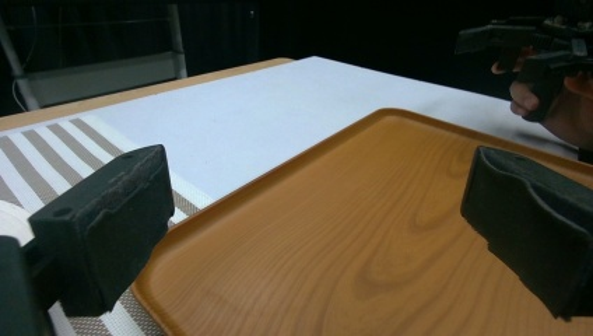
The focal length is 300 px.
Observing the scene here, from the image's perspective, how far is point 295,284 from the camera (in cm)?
18.6

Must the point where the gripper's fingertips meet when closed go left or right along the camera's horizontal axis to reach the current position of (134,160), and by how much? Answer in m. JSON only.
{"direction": "left", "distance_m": 0.044}

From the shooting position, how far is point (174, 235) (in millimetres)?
203

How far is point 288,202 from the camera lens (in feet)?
0.828

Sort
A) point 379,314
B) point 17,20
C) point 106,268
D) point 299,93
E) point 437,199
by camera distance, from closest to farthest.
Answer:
point 106,268 < point 379,314 < point 437,199 < point 299,93 < point 17,20

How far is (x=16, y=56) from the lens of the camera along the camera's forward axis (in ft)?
3.976

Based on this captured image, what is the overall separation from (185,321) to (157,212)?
0.370ft

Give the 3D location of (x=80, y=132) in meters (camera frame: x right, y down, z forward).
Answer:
(-0.242, -0.040, 0.338)

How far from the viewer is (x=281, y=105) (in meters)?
0.444

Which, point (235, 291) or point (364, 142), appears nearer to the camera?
point (235, 291)

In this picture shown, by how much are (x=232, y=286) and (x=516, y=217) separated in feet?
0.511

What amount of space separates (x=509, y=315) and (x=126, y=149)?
1.146ft

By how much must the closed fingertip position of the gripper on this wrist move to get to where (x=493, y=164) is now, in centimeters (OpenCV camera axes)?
(4.5, 0.4, -3.2)

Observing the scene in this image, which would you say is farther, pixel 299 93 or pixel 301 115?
pixel 299 93

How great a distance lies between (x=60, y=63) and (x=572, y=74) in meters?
1.713

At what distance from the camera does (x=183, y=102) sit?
429 mm

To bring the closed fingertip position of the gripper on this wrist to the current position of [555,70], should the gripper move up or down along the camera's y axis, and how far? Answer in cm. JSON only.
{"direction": "up", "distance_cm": 8.5}

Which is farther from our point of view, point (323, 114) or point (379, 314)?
point (323, 114)

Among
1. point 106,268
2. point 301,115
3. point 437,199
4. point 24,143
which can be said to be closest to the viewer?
point 106,268

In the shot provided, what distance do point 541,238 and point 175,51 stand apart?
1.837 metres

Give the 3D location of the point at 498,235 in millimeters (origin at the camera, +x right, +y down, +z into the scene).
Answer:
(50, 17, 74)

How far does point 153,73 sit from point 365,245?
5.646 ft

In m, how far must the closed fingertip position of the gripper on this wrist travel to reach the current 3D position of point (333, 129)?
0.287

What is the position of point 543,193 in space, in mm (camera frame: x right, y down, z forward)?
(51, 5, 63)

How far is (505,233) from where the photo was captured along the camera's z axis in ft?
0.236

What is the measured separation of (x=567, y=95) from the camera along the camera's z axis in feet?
1.111

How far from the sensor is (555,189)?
6.1cm
